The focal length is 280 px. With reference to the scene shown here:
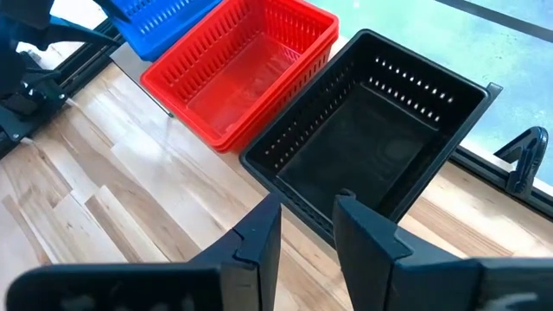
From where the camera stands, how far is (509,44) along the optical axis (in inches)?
55.48

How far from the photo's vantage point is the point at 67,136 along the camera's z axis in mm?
527

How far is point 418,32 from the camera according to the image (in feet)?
4.994

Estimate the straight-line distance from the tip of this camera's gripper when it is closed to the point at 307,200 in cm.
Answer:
13.5

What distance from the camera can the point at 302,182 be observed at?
250 mm

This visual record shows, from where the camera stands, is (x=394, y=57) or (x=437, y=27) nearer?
(x=394, y=57)

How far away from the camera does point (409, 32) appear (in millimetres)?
1531

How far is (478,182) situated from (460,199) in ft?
0.116

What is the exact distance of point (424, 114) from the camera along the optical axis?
0.814 ft

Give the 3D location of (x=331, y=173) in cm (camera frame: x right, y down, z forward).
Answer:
(4.5, 1.5, 25.0)

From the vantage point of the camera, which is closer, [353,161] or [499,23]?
[353,161]

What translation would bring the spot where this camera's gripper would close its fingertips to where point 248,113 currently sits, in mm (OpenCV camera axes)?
(-36, -52, 111)

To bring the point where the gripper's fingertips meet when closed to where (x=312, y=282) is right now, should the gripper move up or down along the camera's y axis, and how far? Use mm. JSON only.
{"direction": "down", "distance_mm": 146}

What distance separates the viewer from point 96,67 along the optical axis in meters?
0.573

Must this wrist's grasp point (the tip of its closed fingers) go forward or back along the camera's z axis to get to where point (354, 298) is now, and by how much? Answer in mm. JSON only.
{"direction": "back", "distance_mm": 27}

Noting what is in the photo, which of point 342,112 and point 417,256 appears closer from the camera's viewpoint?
point 417,256

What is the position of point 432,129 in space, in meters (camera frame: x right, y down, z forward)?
(0.134, -0.025, 0.247)

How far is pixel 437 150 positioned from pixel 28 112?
2.245 feet

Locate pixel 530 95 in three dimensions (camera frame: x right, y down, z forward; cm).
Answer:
(115.6, -28.5, 128.6)

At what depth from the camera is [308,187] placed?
0.814 ft

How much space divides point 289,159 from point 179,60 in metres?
0.150

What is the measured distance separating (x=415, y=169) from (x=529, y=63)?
64.45 inches

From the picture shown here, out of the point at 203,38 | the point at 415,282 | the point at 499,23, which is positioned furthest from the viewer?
the point at 499,23

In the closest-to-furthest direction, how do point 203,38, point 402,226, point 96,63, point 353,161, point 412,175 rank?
point 412,175 → point 353,161 → point 203,38 → point 402,226 → point 96,63

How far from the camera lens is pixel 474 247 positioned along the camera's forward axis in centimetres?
34.7

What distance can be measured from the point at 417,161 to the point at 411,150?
12 mm

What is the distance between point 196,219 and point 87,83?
0.399m
